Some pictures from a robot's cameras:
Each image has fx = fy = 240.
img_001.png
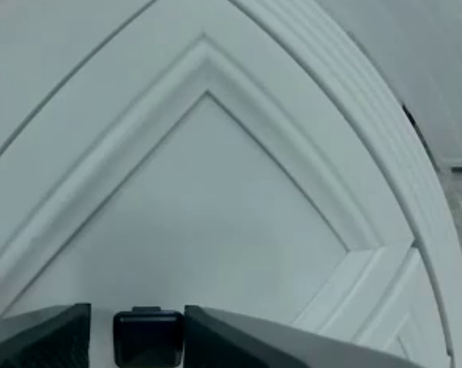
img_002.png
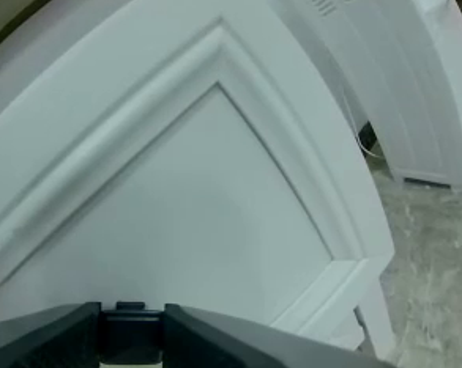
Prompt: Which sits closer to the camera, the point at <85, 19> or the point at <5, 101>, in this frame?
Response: The point at <5, 101>

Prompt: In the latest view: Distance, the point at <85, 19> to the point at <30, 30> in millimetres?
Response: About 49 mm

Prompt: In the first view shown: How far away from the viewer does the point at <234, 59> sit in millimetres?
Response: About 271 mm

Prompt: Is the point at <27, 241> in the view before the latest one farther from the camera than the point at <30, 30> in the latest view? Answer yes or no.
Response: Yes

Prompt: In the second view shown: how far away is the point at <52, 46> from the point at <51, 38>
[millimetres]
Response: About 8 mm

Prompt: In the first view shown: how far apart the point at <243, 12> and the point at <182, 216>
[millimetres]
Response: About 268 mm

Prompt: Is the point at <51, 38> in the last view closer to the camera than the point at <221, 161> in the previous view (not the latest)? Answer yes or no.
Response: Yes

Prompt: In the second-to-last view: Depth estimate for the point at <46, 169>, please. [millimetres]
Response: About 180 mm

